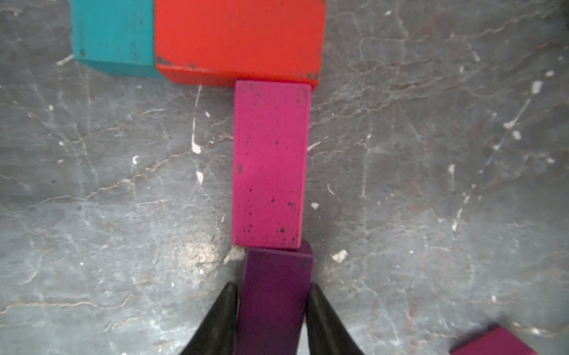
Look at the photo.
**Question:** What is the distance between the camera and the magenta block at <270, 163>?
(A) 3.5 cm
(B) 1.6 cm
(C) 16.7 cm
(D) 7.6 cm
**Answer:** (D) 7.6 cm

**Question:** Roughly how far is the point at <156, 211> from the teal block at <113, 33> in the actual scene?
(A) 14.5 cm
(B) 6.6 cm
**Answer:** (B) 6.6 cm

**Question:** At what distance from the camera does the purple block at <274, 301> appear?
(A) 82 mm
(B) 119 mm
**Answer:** (A) 82 mm

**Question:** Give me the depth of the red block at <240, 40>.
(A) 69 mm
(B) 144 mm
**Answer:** (A) 69 mm

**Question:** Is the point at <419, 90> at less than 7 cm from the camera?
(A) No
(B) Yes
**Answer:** (A) No

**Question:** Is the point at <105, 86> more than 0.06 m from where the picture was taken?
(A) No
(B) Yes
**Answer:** (B) Yes

